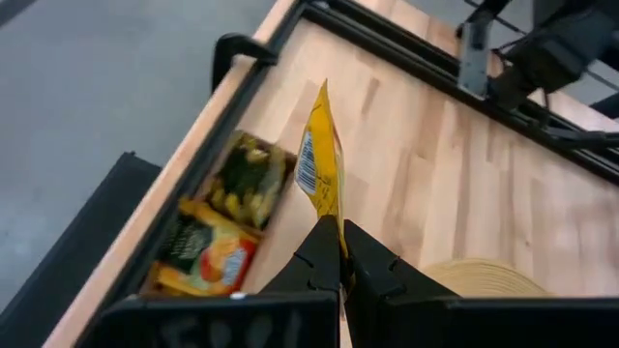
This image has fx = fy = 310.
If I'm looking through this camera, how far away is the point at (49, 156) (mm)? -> About 1051 millimetres from the camera.
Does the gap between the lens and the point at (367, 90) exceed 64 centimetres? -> no
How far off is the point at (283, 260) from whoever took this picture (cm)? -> It's 33.2 centimetres away.
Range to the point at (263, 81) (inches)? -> 16.4 inches, roughly.
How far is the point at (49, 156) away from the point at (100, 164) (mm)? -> roughly 155 millimetres
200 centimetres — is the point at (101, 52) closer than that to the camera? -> yes
